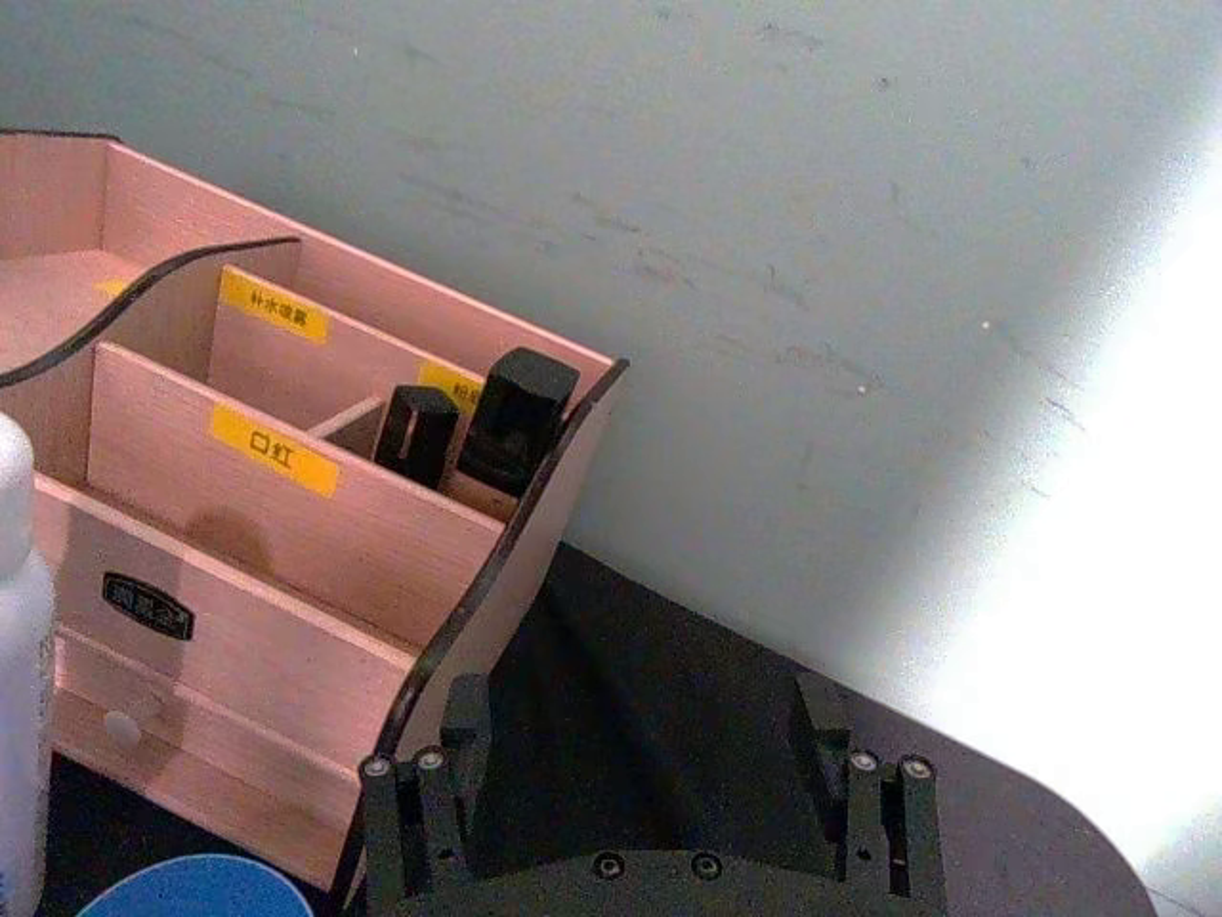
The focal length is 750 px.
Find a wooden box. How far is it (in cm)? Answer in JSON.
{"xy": [205, 354], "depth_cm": 31.6}
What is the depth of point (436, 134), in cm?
39.8
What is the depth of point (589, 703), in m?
0.335
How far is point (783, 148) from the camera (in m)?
0.354
